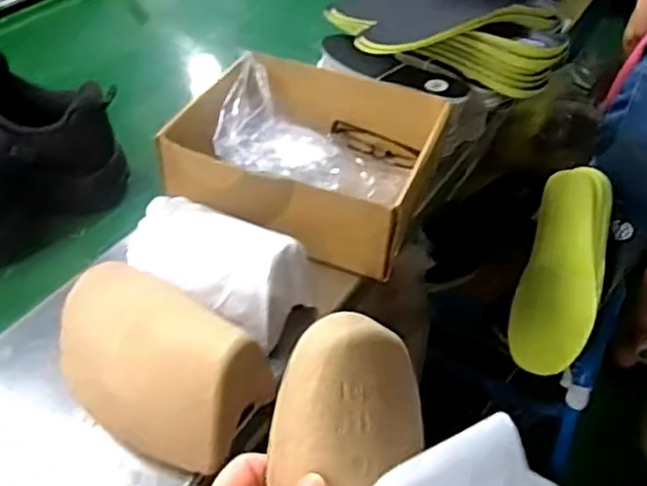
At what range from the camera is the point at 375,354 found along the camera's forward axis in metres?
0.398

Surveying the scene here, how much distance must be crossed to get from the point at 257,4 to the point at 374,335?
1.540m

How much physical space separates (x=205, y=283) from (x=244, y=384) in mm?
135

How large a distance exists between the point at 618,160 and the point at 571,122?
0.623 meters

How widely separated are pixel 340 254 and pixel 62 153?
1.046 ft

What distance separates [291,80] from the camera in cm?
83.2

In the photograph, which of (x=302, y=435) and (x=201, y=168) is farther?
(x=201, y=168)

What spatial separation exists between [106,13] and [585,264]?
907mm

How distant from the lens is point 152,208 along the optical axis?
0.717 metres

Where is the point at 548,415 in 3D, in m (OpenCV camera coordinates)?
(0.349, 0.262, 1.116)

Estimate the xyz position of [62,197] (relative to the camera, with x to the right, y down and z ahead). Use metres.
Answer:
(-0.290, -0.052, 0.753)

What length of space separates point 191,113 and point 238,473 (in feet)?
1.469

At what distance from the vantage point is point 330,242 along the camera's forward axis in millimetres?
687

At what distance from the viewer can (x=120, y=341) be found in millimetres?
550

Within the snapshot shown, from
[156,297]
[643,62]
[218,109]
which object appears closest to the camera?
[156,297]

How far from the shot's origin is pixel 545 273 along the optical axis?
933 millimetres

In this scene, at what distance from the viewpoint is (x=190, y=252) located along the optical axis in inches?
25.76

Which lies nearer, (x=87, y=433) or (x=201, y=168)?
(x=87, y=433)

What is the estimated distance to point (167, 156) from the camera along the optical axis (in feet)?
2.301

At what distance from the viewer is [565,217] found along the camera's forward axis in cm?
95.5

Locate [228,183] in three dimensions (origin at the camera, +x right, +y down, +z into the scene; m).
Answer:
(-0.097, -0.062, 0.690)

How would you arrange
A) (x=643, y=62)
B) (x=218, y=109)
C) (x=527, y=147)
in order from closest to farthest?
(x=218, y=109)
(x=643, y=62)
(x=527, y=147)
